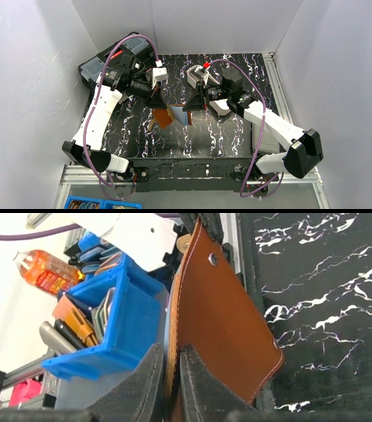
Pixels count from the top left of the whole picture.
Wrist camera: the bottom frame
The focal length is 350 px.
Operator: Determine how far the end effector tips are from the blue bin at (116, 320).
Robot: approx 43.0 cm
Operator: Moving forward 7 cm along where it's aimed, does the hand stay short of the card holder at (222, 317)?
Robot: no
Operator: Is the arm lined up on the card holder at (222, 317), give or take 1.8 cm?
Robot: no
